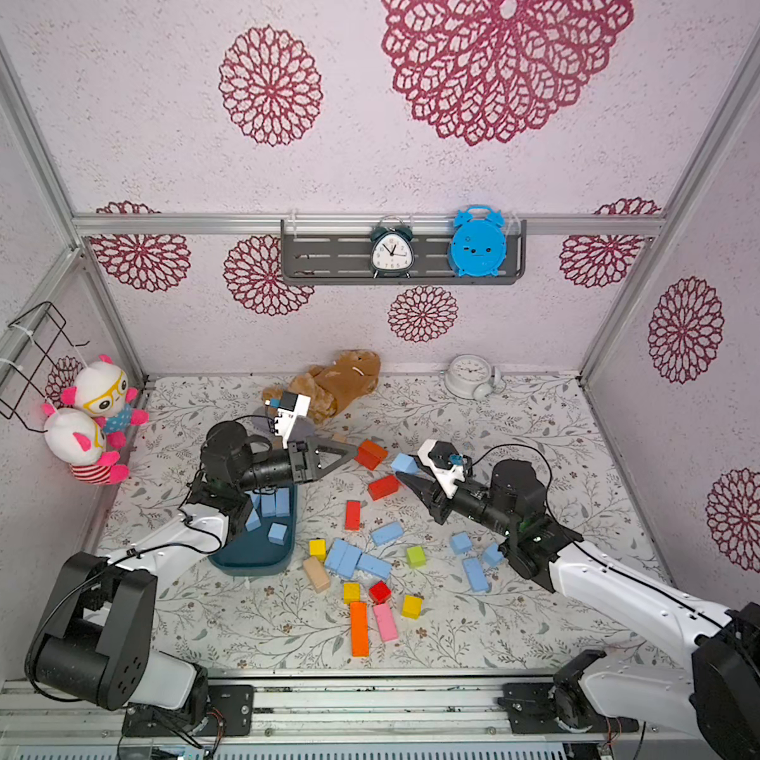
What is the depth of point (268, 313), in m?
1.138
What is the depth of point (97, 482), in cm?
95.2
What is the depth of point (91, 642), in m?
0.448
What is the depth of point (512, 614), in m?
0.856
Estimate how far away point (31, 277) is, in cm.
85.8
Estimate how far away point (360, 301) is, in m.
1.121
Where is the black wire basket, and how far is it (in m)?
(28, 349), 0.798 m
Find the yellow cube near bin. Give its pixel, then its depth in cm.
(317, 547), 91.8 cm
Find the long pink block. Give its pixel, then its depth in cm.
(386, 622), 84.5 cm
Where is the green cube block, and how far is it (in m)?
(417, 557), 0.902 m
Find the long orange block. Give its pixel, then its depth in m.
(359, 610), 0.858 m
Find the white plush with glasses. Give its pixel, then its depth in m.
(101, 389), 0.948 m
